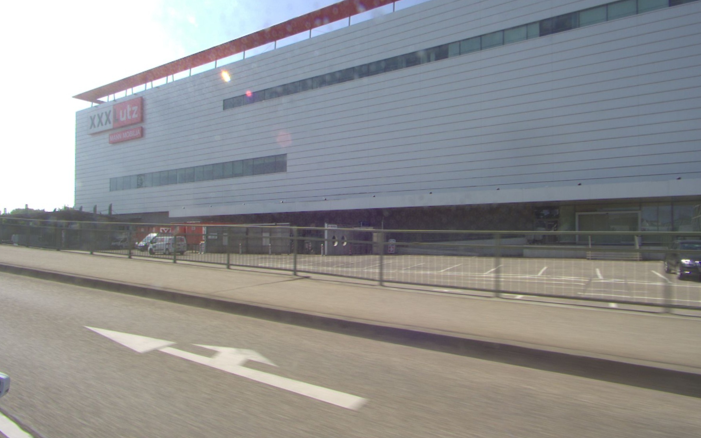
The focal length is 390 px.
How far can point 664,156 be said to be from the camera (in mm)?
32793

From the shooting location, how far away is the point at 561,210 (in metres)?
37.0

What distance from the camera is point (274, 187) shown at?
5456 centimetres

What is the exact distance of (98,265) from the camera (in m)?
11.5

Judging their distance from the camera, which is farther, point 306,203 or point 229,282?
point 306,203

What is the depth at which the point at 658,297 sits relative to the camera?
11.6 meters

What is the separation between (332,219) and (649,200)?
32.9 meters

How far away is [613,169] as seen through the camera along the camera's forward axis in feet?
114

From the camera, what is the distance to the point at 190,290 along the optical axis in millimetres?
7757

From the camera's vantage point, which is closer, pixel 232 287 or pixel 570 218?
pixel 232 287

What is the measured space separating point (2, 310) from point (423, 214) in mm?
40016

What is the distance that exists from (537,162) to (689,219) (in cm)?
1267

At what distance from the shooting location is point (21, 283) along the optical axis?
31.5 feet

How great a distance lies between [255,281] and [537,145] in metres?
36.4

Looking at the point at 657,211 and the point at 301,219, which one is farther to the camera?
the point at 301,219

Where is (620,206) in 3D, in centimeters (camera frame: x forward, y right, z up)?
(3470, 2428, 110)

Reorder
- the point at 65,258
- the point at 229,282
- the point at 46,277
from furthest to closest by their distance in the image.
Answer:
the point at 65,258 → the point at 46,277 → the point at 229,282

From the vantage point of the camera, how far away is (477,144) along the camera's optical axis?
4069 centimetres

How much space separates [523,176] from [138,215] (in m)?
65.9

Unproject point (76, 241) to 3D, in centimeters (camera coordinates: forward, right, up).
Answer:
(1558, -1099, -87)

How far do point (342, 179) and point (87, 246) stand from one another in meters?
35.4

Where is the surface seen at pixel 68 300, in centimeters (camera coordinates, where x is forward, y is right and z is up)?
(782, -571, -158)

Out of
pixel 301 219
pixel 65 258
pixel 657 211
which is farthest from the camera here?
pixel 301 219
